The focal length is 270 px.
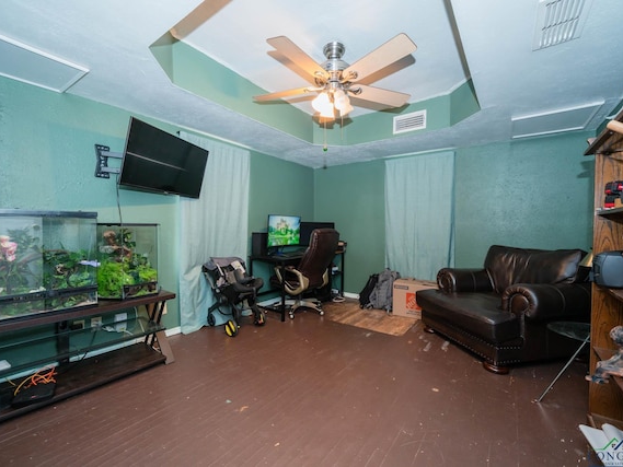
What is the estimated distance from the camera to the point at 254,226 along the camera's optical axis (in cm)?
386

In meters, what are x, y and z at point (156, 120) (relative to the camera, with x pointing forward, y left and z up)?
(2.72, 1.54, 1.12)

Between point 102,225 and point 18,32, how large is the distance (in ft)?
4.28

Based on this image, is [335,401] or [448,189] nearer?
[335,401]

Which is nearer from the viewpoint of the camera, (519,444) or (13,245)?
(519,444)

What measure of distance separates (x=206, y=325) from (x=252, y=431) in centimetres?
183

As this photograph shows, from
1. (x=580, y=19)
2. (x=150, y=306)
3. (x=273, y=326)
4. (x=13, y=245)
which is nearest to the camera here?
(x=580, y=19)

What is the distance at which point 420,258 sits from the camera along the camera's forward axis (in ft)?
12.6

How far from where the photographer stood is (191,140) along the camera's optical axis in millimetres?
2936

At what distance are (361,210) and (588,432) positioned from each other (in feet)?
11.2

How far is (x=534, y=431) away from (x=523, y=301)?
0.91m

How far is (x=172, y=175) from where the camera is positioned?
2604 millimetres

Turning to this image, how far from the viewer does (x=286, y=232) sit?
403 cm

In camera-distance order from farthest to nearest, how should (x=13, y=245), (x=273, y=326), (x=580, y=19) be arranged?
(x=273, y=326)
(x=13, y=245)
(x=580, y=19)

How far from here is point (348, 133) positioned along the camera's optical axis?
11.9 feet

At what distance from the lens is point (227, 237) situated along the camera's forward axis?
340cm

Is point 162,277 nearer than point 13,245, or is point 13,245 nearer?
point 13,245

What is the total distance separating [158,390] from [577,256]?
361cm

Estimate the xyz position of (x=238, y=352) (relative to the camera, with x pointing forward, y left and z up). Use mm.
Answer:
(2469, 660, -1074)

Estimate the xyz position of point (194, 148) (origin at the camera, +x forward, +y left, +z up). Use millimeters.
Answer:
(2737, 1169, 853)

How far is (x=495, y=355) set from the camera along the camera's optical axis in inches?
83.3

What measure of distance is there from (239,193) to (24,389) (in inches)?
98.0

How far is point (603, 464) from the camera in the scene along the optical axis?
1.22 metres
